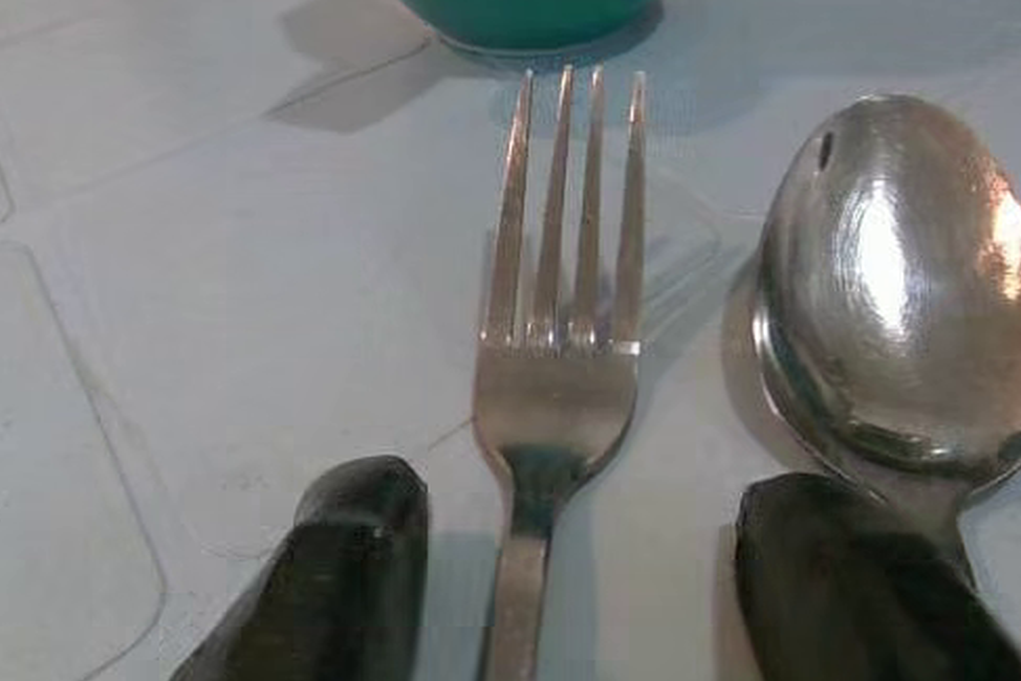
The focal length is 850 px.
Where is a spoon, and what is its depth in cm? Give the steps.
Position in the image: (910, 283)
Edges: (809, 449), (1013, 188)
Span in pixels = sqrt((1013 - 809)**2 + (449 - 188)**2) = 331 px
Physical span ~ 4.7 cm
Depth = focal length * physical span / span in pixels = 850 * 4.7 / 331 = 12.1 cm
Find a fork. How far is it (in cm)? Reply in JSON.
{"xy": [541, 399], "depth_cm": 12.4}
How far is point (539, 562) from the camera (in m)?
0.11
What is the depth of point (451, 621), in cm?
10.2
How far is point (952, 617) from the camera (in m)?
0.07
